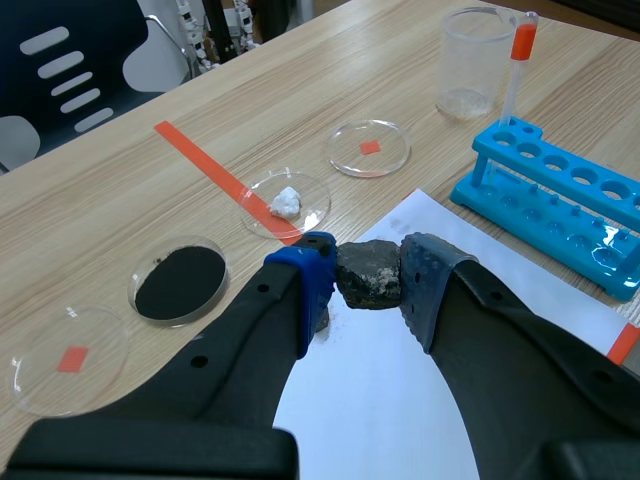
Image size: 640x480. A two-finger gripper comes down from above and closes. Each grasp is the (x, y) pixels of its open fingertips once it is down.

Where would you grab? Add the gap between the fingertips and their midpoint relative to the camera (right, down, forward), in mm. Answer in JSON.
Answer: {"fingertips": [[268, 199], [311, 212]], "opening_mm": 48, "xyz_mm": [-33, -40, 384]}

